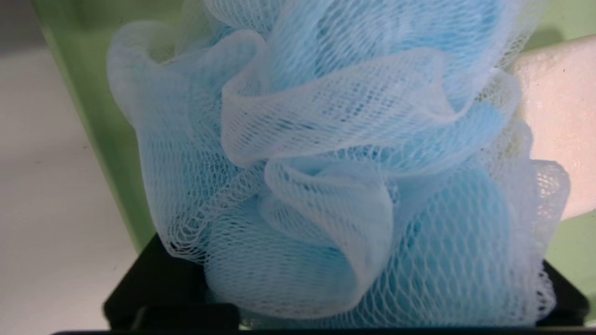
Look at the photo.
(1) What's the depth of pixel (x=115, y=197) in this frame? Tell me briefly.
Solution: The z-distance from the camera to pixel (x=115, y=197) is 14.2 centimetres.
(2) Quick one: depth of pixel (x=88, y=159)? Tell me briefly.
Solution: Pixel (x=88, y=159) lies at roughly 13.6 centimetres from the camera.
(3) I'd like the distance from the camera to pixel (x=565, y=110). Tell me briefly.
Solution: The depth of pixel (x=565, y=110) is 13.5 centimetres.
